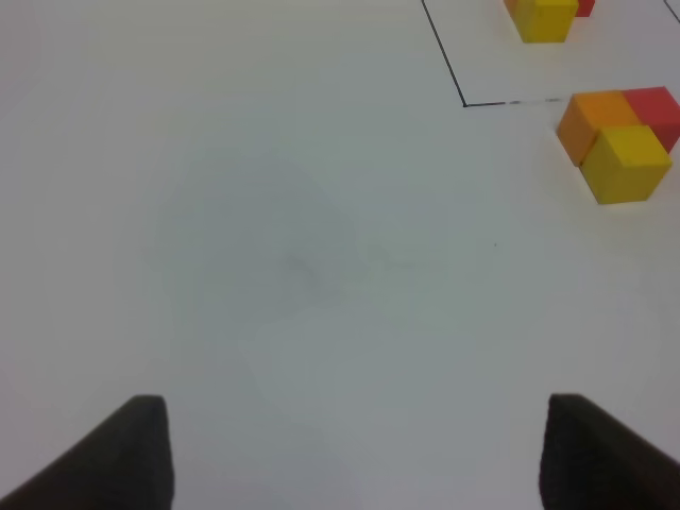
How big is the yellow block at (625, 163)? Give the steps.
True span ~ 6.3 cm
Edges: (581, 167), (670, 161)
Span in the image = sqrt((670 - 581)**2 + (167 - 161)**2) = 89 px
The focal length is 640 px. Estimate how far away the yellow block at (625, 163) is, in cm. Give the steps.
Depth = focal length * true span / span in the image = 640 * 6.3 / 89 = 45.3 cm
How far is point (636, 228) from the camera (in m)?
0.470
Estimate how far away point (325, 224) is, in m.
0.460
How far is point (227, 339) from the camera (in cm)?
40.2
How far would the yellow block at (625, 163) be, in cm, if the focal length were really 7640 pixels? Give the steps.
Depth = focal length * true span / span in the image = 7640 * 6.3 / 89 = 540.8 cm
